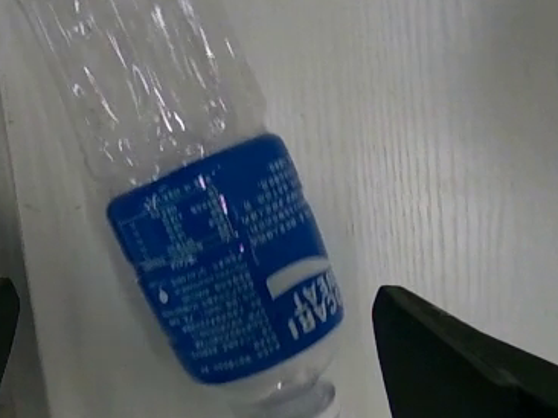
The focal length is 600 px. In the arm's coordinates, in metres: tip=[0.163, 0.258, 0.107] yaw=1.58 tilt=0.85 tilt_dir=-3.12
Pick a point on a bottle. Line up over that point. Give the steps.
Bottle: pixel (203, 255)
Going straight down, the gripper lands at: (199, 283)
Offset right in the image: about 0.001 m
Offset up in the image: about 0.009 m
Image right, in the arm's axes = (cos(yaw), sin(yaw)) = (cos(1.58), sin(1.58)) = (-0.009, 1.000)
Image up, in the arm's axes = (-sin(yaw), cos(yaw)) = (-1.000, -0.009)
Move = offset right * image right + offset up * image up = 0.001 * (-0.009, 1.000) + 0.009 * (-1.000, -0.009) = (-0.009, 0.001) m
Goal = tip + move = (0.163, 0.258) + (-0.009, 0.001) = (0.154, 0.259) m
Length of the move = sqrt((-0.009)^2 + 0.001^2) = 0.009 m
Lined up before moving (within 0.02 m)? 0.009 < 0.02, so yes
